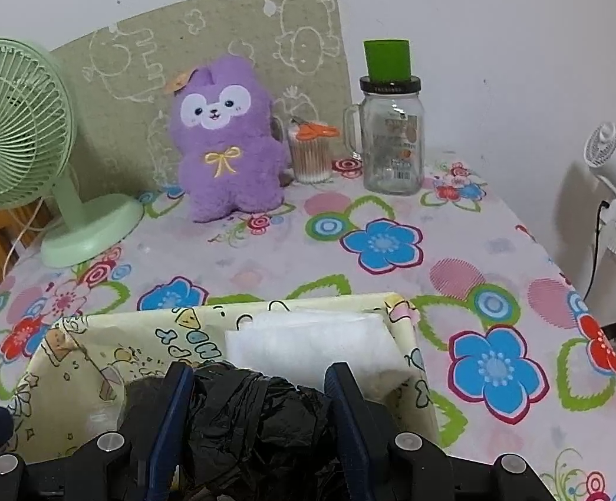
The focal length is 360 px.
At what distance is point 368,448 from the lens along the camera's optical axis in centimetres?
7.6

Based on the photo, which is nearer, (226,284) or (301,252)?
(226,284)

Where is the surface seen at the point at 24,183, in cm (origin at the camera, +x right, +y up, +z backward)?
(-32.0, 8.6, -31.9)

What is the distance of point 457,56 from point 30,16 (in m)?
0.68

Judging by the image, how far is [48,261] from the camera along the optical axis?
0.42m

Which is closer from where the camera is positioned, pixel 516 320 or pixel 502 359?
pixel 502 359

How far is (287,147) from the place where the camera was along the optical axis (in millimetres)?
476

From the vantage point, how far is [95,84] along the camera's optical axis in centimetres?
45.6

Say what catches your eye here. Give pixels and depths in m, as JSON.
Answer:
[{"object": "black plastic bag", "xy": [262, 437], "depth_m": 0.102}, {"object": "white folded cloth", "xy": [309, 343], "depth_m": 0.142}]

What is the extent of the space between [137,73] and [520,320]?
573 millimetres

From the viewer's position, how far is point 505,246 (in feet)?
1.14

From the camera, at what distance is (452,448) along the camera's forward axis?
0.629 feet

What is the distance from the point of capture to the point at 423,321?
0.922 feet

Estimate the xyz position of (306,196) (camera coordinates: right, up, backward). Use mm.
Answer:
(-2, 71, -472)

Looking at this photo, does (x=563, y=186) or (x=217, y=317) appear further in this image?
(x=563, y=186)

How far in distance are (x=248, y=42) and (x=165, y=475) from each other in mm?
528

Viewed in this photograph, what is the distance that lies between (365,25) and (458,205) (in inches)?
11.34

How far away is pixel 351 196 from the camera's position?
46.0cm
